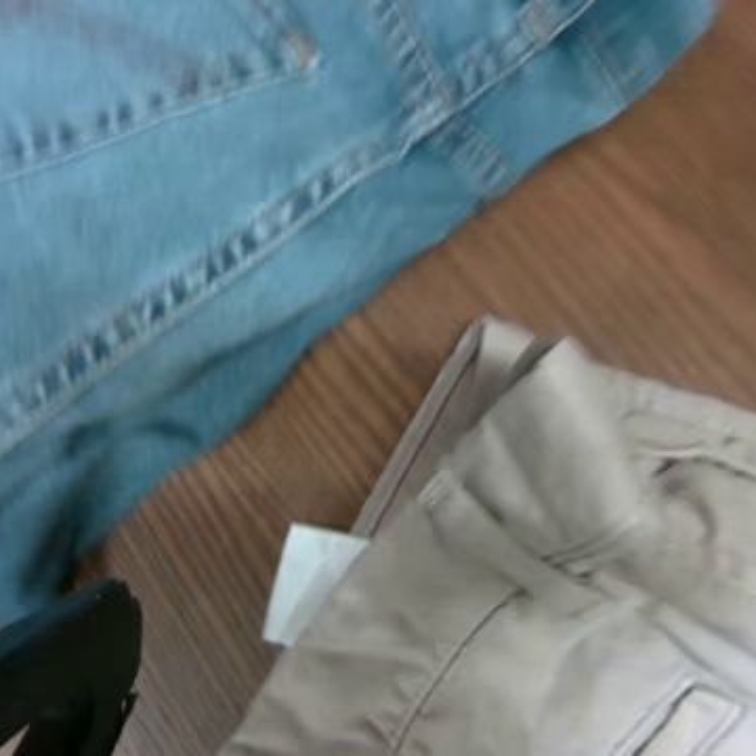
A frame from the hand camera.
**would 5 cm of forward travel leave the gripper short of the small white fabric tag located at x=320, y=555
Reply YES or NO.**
YES

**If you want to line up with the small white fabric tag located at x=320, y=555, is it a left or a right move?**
It's left for the small white fabric tag located at x=320, y=555.

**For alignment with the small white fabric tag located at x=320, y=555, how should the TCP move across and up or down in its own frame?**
In the gripper's own frame, pointing the fingers straight at the small white fabric tag located at x=320, y=555 calls for a shift of 4.7 cm left and 7.4 cm down.

